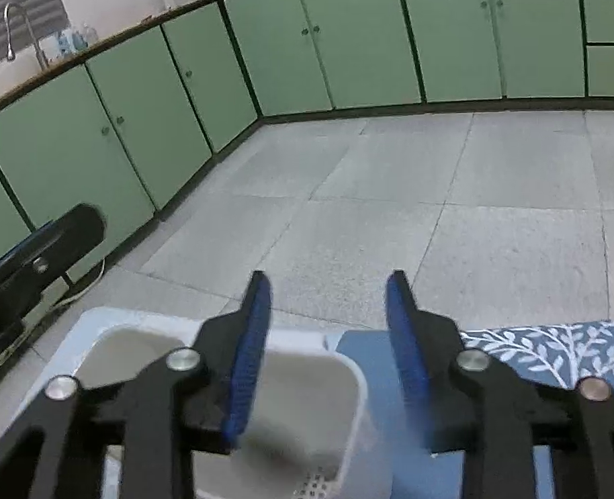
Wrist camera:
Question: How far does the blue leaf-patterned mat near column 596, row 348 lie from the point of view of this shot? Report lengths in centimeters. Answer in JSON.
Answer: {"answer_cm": 22.7}

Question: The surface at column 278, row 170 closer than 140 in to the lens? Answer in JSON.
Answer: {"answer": true}

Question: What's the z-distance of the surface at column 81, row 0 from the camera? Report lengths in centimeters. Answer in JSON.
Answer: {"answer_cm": 163.2}

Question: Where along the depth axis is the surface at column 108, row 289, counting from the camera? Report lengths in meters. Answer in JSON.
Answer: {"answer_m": 1.409}

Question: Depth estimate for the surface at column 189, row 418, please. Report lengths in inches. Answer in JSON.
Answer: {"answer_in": 2.8}

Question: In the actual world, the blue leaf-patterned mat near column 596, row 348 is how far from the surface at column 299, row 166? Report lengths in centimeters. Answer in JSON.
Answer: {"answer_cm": 154.8}

